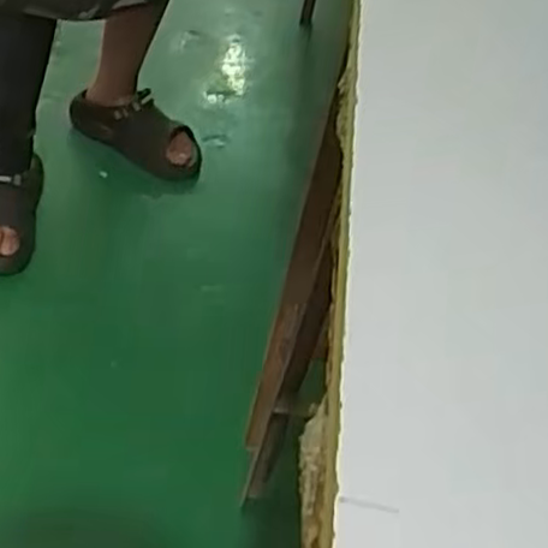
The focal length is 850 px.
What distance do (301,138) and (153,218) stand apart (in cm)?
31.0

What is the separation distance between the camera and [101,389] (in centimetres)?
127.4

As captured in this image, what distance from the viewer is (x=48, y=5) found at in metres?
1.197

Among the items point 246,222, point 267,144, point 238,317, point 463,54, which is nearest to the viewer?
point 463,54

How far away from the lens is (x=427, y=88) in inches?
32.97

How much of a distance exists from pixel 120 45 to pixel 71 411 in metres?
0.799

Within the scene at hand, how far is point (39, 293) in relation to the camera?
4.533 feet

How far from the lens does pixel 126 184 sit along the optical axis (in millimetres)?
1567

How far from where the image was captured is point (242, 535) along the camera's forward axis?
45.86 inches

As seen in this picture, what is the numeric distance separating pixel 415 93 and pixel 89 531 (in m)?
0.745

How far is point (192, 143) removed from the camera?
5.303ft

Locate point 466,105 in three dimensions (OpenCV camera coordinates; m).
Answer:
(0.184, -0.164, 0.852)

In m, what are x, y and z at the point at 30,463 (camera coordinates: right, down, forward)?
(-0.358, 0.280, 1.221)

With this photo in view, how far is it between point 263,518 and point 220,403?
18.5cm

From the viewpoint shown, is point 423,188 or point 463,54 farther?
point 423,188

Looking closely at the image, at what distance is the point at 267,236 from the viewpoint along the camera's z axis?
1436 mm

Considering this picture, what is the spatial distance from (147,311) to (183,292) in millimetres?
72

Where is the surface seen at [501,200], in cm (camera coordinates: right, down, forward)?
(23.4, -7.7, 92.1)

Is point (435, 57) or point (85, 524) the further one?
point (85, 524)

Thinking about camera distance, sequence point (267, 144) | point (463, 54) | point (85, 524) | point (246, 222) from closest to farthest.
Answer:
point (463, 54) < point (85, 524) < point (246, 222) < point (267, 144)

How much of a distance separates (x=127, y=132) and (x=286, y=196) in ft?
1.160

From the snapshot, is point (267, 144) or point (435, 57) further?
point (267, 144)

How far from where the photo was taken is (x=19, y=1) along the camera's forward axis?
47.28 inches
